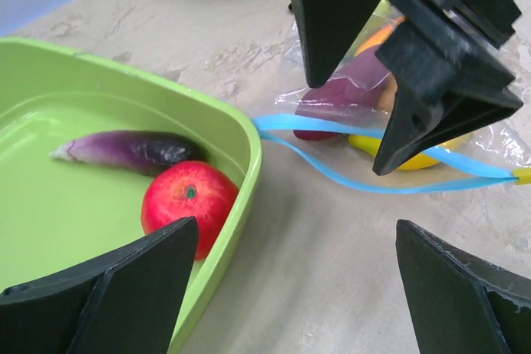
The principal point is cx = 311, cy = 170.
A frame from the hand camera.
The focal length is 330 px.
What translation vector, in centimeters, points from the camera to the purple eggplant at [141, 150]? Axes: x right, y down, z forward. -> [-15.4, -1.8, 29.7]
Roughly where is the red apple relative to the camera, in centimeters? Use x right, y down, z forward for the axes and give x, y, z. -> [-8.6, 1.4, 23.7]
